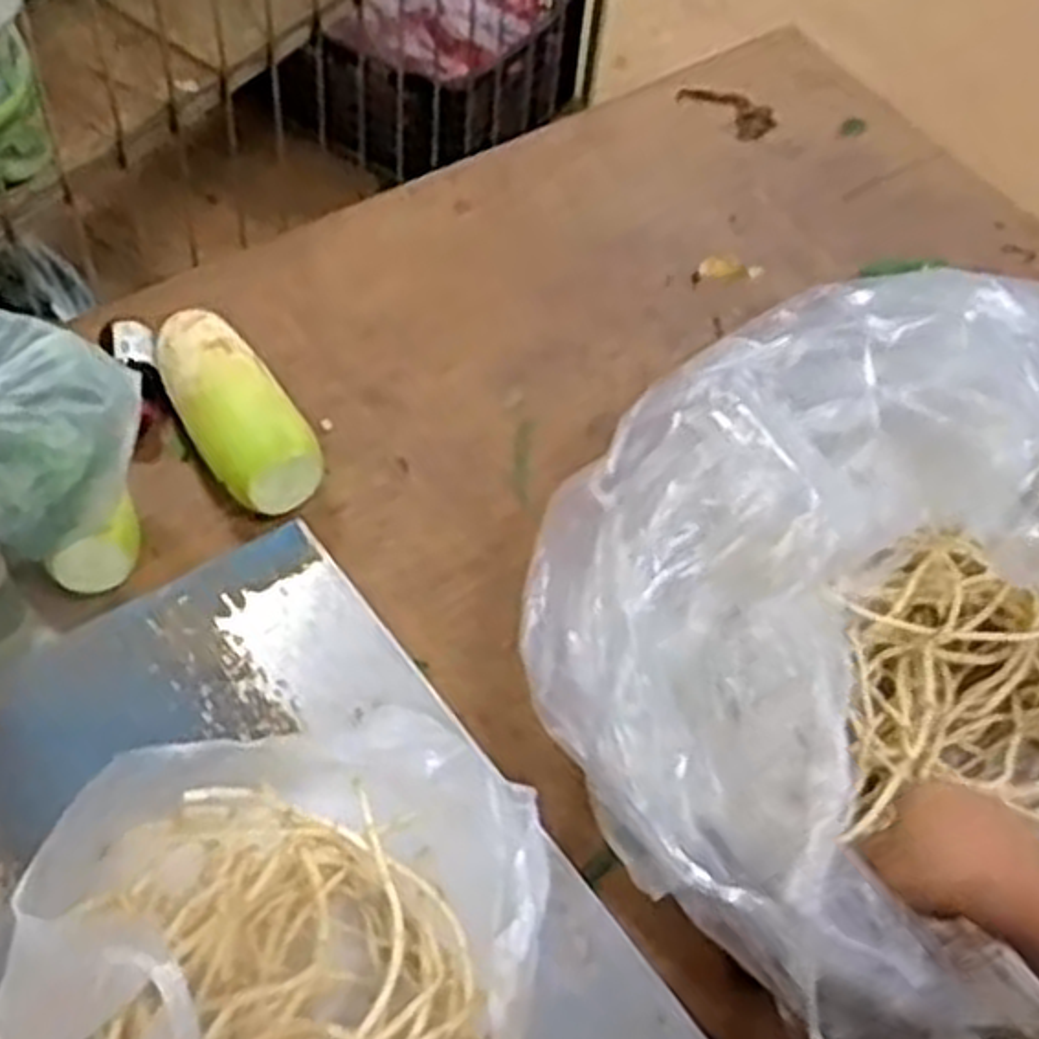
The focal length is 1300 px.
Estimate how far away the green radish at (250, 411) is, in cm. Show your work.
Edge pixels: (166, 318), (303, 505)
Real size ~ 18.4 cm
Apparent size = sqrt((303 - 166)**2 + (505 - 318)**2) = 232 px
Distance from the camera = focal length * real size / apparent size = 1300 * 18.4 / 232 = 103.1 cm
